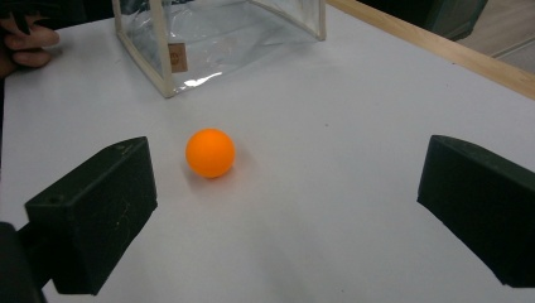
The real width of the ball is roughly 1.5 in.
